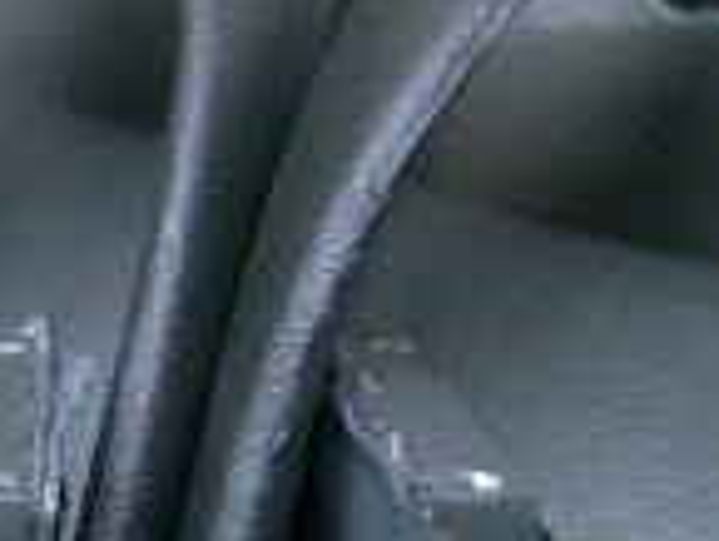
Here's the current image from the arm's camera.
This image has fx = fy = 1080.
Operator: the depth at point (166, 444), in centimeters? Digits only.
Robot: 8.8
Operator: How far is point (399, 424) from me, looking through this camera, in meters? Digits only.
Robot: 0.086
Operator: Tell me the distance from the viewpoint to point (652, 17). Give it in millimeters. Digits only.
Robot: 167
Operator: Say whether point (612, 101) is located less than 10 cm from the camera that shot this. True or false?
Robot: false
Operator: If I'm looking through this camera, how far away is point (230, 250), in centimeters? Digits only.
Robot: 9.7
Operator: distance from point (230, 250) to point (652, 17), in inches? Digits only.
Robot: 3.6
